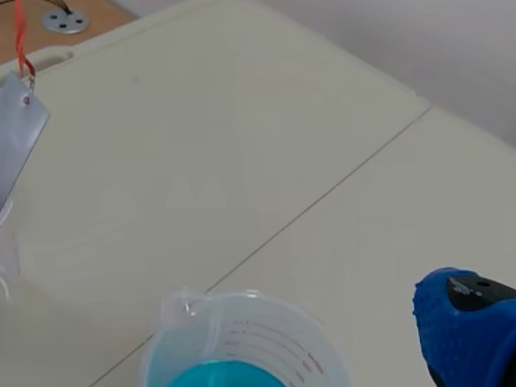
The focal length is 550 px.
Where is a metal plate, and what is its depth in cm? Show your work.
Location: (60, 23)
Opposite edges: (42, 20), (88, 23)
Size in the image = √((88 − 42)² + (23 − 20)²) = 46 px
Real size ≈ 7.3 cm
Depth = focal length × real size / size in the image = 550 × 7.3 / 46 = 87.3 cm
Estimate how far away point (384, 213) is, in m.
0.414
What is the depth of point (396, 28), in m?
0.643
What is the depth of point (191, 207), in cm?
39.4
